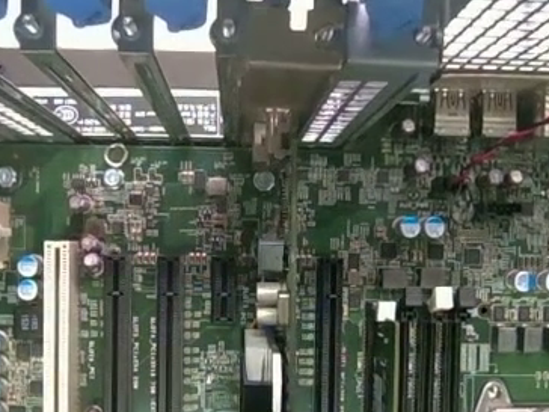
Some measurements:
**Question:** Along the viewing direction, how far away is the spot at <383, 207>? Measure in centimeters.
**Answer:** 23.7 cm

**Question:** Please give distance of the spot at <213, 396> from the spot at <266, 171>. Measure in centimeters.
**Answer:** 9.1 cm

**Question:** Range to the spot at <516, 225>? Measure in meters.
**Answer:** 0.240 m

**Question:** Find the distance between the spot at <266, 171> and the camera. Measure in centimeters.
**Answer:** 23.6 cm

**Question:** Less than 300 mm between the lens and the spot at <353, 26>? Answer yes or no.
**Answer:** yes

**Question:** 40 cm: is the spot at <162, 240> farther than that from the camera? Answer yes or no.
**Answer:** no

